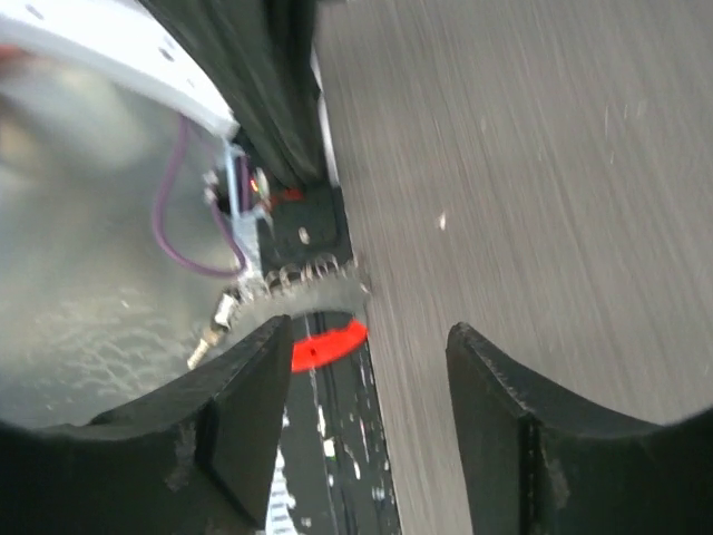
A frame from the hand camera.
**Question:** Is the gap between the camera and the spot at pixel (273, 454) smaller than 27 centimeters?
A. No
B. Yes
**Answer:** B

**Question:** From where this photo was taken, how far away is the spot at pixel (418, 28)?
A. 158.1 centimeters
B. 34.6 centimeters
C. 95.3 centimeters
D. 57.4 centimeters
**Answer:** D

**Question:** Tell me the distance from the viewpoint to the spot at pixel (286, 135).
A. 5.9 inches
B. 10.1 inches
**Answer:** A

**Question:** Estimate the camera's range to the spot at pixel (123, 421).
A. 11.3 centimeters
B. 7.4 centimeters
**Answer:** B

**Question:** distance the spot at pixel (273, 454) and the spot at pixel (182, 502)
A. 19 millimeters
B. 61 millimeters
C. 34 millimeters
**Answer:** B

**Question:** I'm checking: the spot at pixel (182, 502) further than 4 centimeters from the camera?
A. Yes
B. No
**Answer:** A

